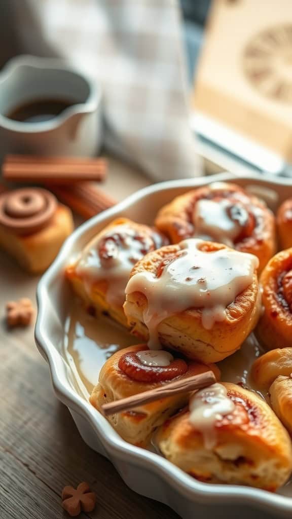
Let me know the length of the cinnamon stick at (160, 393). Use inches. It comes to about 2.5 in.
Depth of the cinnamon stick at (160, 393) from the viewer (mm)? Approximately 497 mm.
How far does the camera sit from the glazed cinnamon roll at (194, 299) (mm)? The glazed cinnamon roll at (194, 299) sits about 523 mm away.
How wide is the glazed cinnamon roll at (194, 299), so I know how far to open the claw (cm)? 7.7 cm wide.
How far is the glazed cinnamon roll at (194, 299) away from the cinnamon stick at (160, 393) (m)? Somewhere around 0.059 m.
